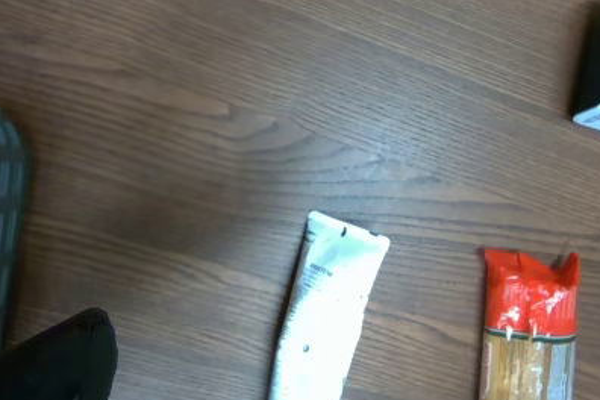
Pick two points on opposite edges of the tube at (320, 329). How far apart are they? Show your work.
True span: about 6.0 cm
Endpoints: (285, 321), (358, 338)
Span in pixels = sqrt((358 - 285)^2 + (338 - 321)^2) = 75 px
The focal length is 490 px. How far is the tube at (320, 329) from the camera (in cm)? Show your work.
Distance = focal length * true span / span in pixels = 490 * 6.0 / 75 = 39.2 cm
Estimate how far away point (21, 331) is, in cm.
35.5
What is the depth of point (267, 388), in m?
0.395
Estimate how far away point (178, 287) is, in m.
0.379
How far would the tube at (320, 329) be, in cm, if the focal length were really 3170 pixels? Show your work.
Distance = focal length * true span / span in pixels = 3170 * 6.0 / 75 = 253.6 cm
